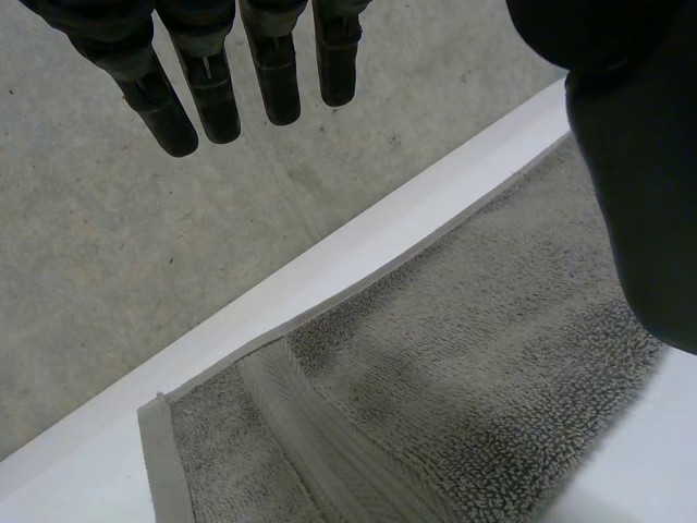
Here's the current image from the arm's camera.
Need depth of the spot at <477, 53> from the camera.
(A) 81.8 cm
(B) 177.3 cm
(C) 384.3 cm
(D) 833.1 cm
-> (A)
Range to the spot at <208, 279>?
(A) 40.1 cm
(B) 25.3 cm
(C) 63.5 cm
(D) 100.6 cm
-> (C)
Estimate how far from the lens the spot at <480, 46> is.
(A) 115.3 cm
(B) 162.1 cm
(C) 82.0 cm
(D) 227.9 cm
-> (C)
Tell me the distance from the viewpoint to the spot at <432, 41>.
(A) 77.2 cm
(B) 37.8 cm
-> (A)
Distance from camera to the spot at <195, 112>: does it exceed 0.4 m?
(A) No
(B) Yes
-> (B)
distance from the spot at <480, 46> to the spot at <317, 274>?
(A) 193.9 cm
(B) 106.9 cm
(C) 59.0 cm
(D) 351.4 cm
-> (C)
